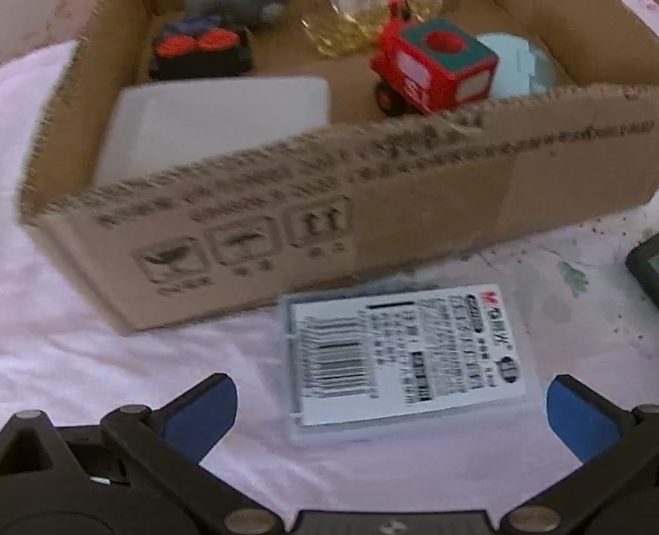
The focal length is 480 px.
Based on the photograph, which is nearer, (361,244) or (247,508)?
(247,508)

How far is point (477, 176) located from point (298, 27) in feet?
0.582

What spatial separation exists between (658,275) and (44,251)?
23.2 cm

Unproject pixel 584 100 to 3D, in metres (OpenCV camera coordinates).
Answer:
(0.078, -0.053, 0.128)

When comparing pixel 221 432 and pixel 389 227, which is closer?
pixel 221 432

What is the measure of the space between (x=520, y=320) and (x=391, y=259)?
5.3cm

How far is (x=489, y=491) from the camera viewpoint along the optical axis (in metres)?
0.143

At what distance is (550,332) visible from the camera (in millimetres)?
173

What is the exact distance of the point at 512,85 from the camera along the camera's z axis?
19.6cm

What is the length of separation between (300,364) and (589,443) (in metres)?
0.097

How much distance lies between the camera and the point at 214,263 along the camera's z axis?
0.153 m

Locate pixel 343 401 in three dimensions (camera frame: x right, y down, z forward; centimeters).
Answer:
(0.4, 4.4, 15.4)

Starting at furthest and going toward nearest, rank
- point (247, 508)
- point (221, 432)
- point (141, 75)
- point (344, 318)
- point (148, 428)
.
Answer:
1. point (141, 75)
2. point (344, 318)
3. point (221, 432)
4. point (148, 428)
5. point (247, 508)

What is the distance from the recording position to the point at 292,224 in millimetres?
147

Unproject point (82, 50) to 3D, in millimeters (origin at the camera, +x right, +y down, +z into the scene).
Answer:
(-109, -91, 173)

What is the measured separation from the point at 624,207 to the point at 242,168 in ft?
0.561

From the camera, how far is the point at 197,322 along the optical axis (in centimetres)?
18.2

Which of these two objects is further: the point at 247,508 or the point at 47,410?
the point at 47,410

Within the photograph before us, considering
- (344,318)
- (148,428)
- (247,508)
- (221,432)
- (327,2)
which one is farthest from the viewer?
(327,2)

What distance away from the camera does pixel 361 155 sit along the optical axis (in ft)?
0.427

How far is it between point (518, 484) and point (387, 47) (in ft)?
0.576

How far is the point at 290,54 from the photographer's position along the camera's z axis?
252 mm

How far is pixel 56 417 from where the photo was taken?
0.163 meters
